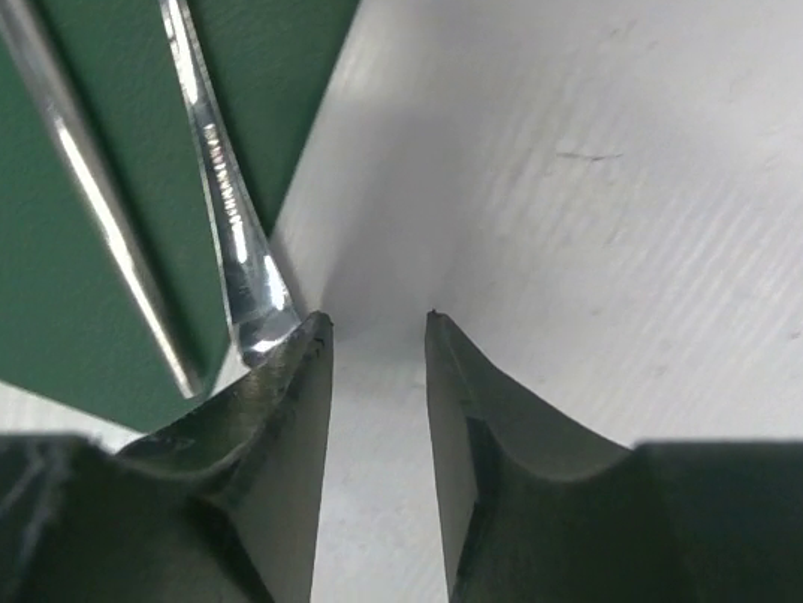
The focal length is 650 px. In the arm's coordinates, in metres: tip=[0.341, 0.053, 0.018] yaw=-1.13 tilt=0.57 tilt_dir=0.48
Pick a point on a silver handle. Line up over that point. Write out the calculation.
Silver handle: at (205, 139)
Where the gripper would land: (379, 318)
Gap right in the image ≈ -0.037 m
Gap up in the image ≈ 0.043 m
Image right, in the arm's axes = (cos(yaw), sin(yaw)) = (cos(-1.13), sin(-1.13)) = (0.427, -0.904)
Image up, in the arm's axes = (-sin(yaw), cos(yaw)) = (0.904, 0.427)
Move = gap right × image right + gap up × image up = -0.037 × (0.427, -0.904) + 0.043 × (0.904, 0.427) = (0.023, 0.052) m
Goal = tip + move = (0.341, 0.053) + (0.023, 0.052) = (0.364, 0.105) m
Distance to move = √(0.023² + 0.052²) = 0.057 m
Lined up to begin with (within 0.02 m)? 0.057 ≥ 0.02, so no
